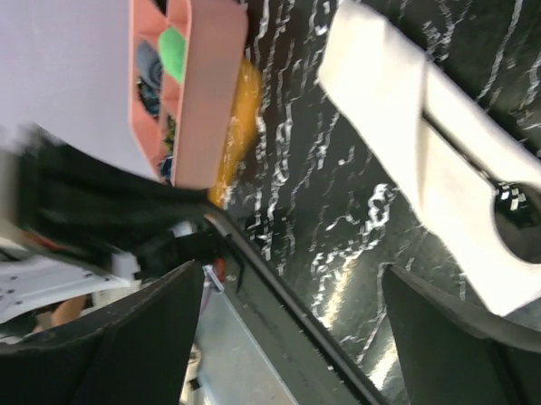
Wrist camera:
**Question:** Which way should I jog the tool to line it up with the black spoon, left or right?
**Answer:** For the black spoon, it's right.

**Question:** The black spoon: still ahead of the fingertips after they advance 20 mm in the direction they face? Write 1 for yes and 0 for no.
**Answer:** 1

**Question:** How far forward, along the gripper's axis, is the napkin at (379, 79) from the tips of the jaws?
**Answer:** 178 mm in the pointing direction.

**Question:** Tell me which way, left or right, the TCP should go for the napkin at (379, 79).
**Answer:** The answer is right.

